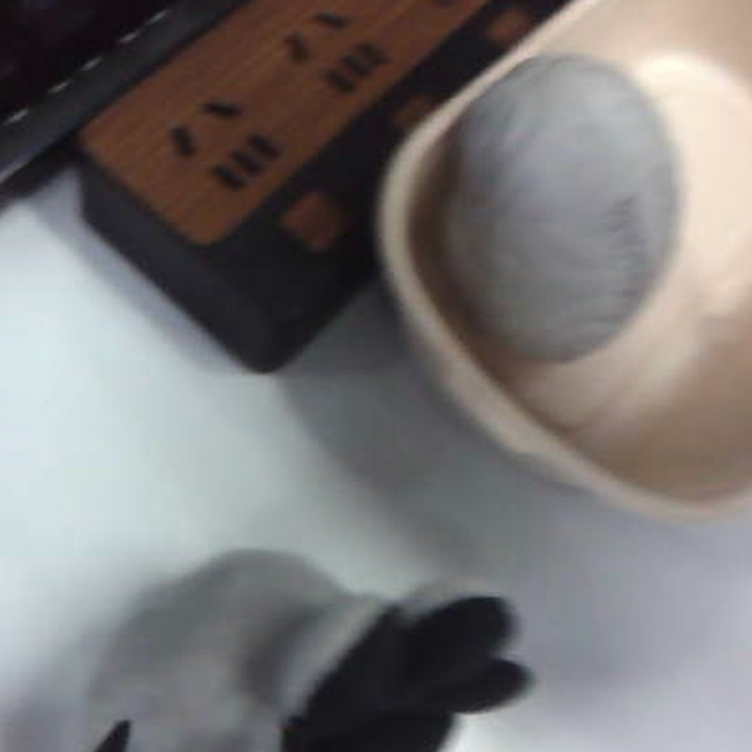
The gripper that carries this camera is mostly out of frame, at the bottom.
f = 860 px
[request] The beige bowl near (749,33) relative to the end effector axis, up/down, as seen from the wrist camera (inches)? Format: JSON Count up as positive.
[reply] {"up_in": 1.8}
[request] What is the lateral distance, with direction, from the gripper tips to the beige bowl (inches)? Format: JSON Use signs: + is right.
[reply] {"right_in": 5.9}
[request] How much farther forward along the gripper's axis is the beige bowl than the fingertips (inches)? Format: JSON
[reply] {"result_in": 9.0}
